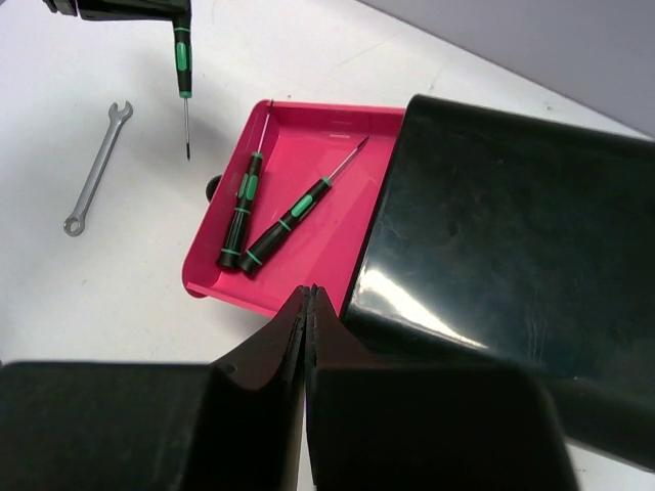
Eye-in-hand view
Input: Ranking the surface at (x=100, y=207) and the surface at (x=607, y=336) by distance from the camera, which comes out farther? Answer in a sentence.
Output: Between the surface at (x=607, y=336) and the surface at (x=100, y=207), the one that lies farther from the camera is the surface at (x=100, y=207).
Input: Ranking the surface at (x=522, y=126) and the surface at (x=241, y=248) by distance from the camera, which comes out farther? Answer in a sentence.
Output: Between the surface at (x=241, y=248) and the surface at (x=522, y=126), the one that lies farther from the camera is the surface at (x=241, y=248).
Input: Ranking the surface at (x=421, y=291) and the surface at (x=258, y=140) by distance from the camera, which comes out farther? Answer in a sentence.
Output: Between the surface at (x=258, y=140) and the surface at (x=421, y=291), the one that lies farther from the camera is the surface at (x=258, y=140).
Input: What's the range from the camera to the surface at (x=436, y=353) in inches? Answer in a sentence.
Output: The photo places the surface at (x=436, y=353) at a depth of 8.6 inches.
Input: Please estimate how far the surface at (x=607, y=336) lies from the surface at (x=522, y=126). I need it in inches. Answer in a sentence.
Output: The straight-line distance between the surface at (x=607, y=336) and the surface at (x=522, y=126) is 5.2 inches.
